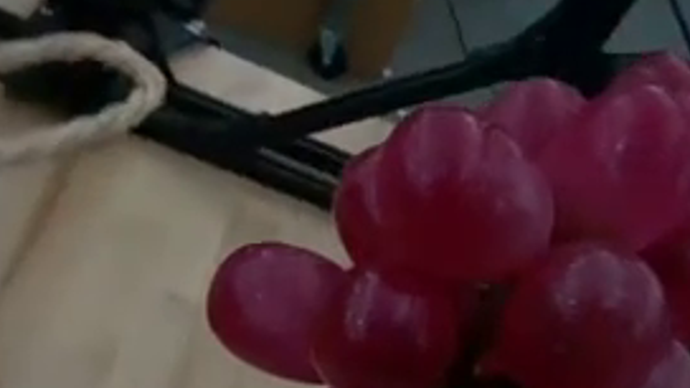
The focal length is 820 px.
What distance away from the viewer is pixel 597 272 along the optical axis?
0.090 meters

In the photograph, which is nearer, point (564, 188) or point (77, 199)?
point (564, 188)

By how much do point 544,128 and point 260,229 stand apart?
0.672 metres

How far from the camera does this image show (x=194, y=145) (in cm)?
80.6

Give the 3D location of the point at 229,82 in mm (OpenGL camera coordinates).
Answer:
(-124, 119, -919)

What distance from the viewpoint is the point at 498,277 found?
3.73 inches

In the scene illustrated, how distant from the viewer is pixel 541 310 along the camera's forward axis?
3.54 inches

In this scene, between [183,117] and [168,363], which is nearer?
[168,363]

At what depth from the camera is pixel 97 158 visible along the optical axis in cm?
74.3

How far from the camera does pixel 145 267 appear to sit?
2.208 feet

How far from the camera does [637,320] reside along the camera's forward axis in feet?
0.291

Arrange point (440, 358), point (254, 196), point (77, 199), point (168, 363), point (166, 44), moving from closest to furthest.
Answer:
point (440, 358)
point (166, 44)
point (168, 363)
point (77, 199)
point (254, 196)

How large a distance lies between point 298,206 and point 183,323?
0.212 metres

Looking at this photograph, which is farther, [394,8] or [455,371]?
[394,8]

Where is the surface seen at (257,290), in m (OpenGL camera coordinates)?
(-0.011, -0.013, -0.107)

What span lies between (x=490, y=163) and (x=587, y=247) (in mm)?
15

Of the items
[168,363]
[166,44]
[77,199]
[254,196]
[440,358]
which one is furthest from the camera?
[254,196]

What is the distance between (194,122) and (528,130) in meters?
0.725

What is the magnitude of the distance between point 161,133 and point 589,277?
73.9 centimetres

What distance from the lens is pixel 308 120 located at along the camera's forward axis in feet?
2.714

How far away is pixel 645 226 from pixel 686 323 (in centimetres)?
1.5

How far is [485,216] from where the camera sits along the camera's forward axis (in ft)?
0.303

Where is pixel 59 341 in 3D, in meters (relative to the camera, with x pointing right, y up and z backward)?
(-0.202, -0.105, -0.586)
